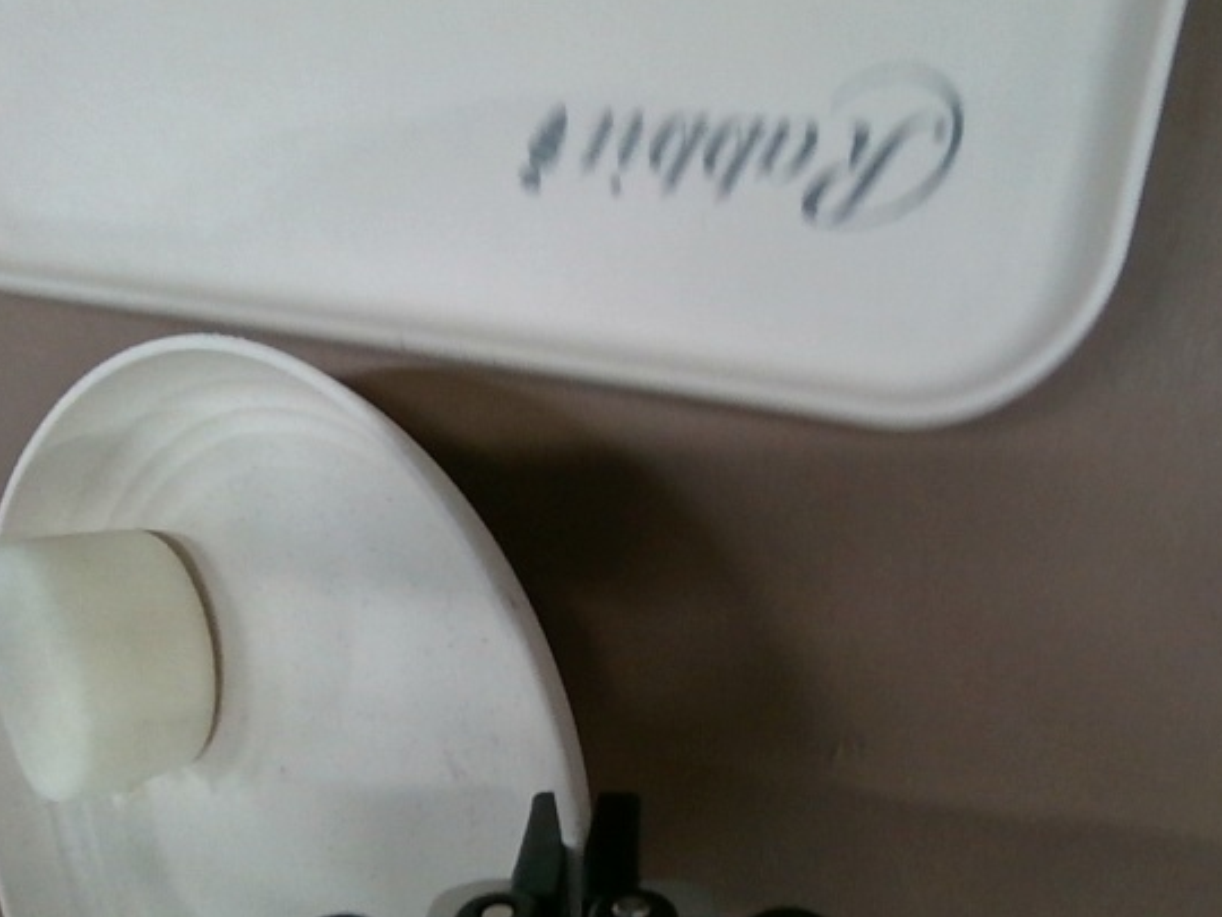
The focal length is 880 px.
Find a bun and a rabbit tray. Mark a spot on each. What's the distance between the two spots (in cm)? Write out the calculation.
Bun: at (102, 664), depth ~ 19.1 cm
Rabbit tray: at (596, 182), depth ~ 17.8 cm
Difference in the image plane ~ 14.9 cm
Depth difference = 19.1 - 17.8 = 1.3 cm
Total distance = sqrt(difference in the image plane**2 + depth difference**2) = sqrt(14.9**2 + 1.3**2) = 15.0 cm
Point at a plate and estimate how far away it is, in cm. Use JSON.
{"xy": [347, 727], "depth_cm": 19.9}
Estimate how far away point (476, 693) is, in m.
0.179
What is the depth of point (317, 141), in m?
0.201
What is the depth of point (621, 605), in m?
0.191
